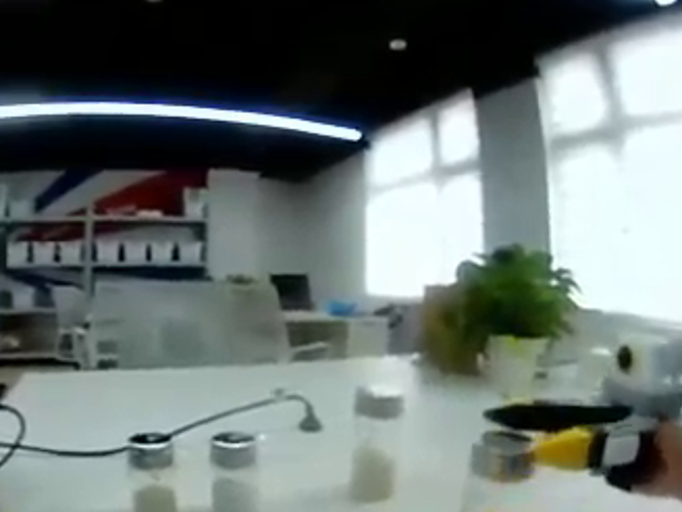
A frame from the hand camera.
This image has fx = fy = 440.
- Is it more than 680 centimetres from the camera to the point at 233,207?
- nope
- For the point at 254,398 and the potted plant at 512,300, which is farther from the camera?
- the potted plant at 512,300
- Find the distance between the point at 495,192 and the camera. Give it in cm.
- 317.0 centimetres
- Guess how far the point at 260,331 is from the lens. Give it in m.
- 2.245 metres
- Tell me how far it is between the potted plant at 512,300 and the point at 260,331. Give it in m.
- 1.500 metres
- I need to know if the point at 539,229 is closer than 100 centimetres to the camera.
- nope
